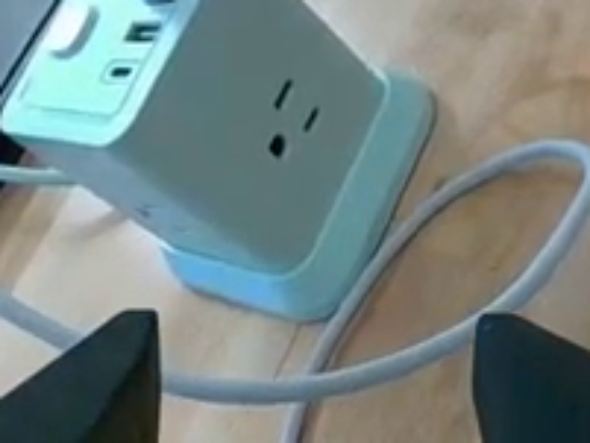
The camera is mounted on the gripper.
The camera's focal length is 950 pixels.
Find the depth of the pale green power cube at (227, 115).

23.8 cm or so.

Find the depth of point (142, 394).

8.8 cm or so.

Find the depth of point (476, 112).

27.4 cm or so.

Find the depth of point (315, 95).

25.6 cm or so.

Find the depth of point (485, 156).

26.4 cm or so.

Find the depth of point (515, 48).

27.6 cm or so.

